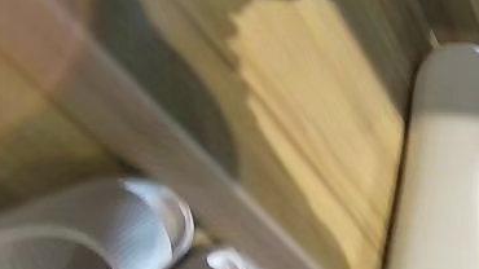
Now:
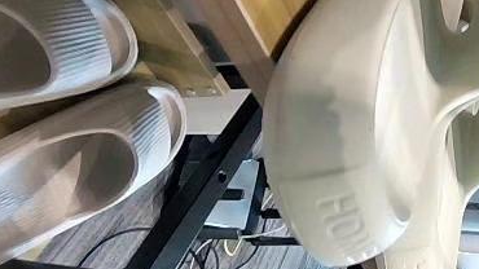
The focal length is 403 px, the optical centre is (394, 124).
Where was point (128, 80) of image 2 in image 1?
[188, 256]
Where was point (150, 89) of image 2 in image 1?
[209, 258]
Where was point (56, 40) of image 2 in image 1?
[118, 245]
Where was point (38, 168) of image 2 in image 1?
out of view
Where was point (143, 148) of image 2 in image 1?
out of view
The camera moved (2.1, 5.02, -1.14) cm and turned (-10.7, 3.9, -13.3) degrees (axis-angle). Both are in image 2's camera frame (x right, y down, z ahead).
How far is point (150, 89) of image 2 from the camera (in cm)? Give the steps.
Match in image 1: (209, 258)
Lens distortion: small
With the camera's turn undone = (209, 258) rotated by (10.7, -3.9, 13.3) degrees = (164, 134)
Parallax in y = 134 - 89 = 45 px
Pixels from centre = 134 - 124 = 10 px
Depth = (focal length * move down - pixels from centre * move ahead) / parallax = (403 * 5.02 - 10 * (-1.14)) / 45 = (2023.06 - (-11.4)) / 45 = 2034.46 / 45 = 45.2 cm
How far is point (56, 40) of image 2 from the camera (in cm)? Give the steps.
Match in image 1: (118, 245)
Lens distortion: small
With the camera's turn undone = (118, 245) rotated by (10.7, -3.9, 13.3) degrees = (70, 100)
Parallax in y = 100 - 40 = 60 px
Pixels from centre = 100 - 124 = -24 px
Depth = (focal length * move down - pixels from centre * move ahead) / parallax = (403 * 5.02 - (-24) * (-1.14)) / 60 = (2023.06 - 27.36) / 60 = 1995.7 / 60 = 33.3 cm
